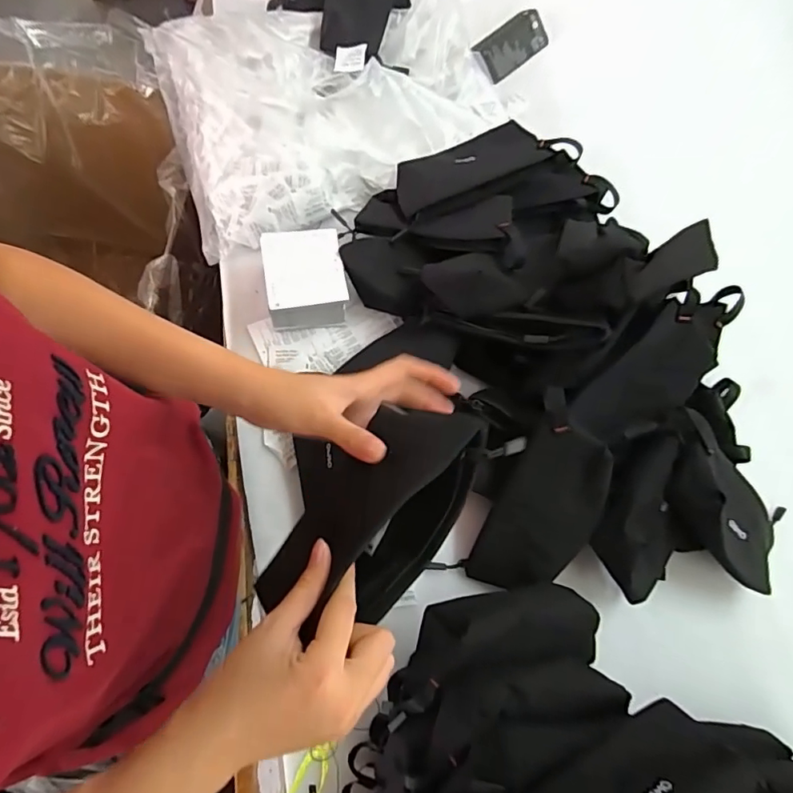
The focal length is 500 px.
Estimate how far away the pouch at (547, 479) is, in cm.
51.9
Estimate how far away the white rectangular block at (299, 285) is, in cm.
59.7
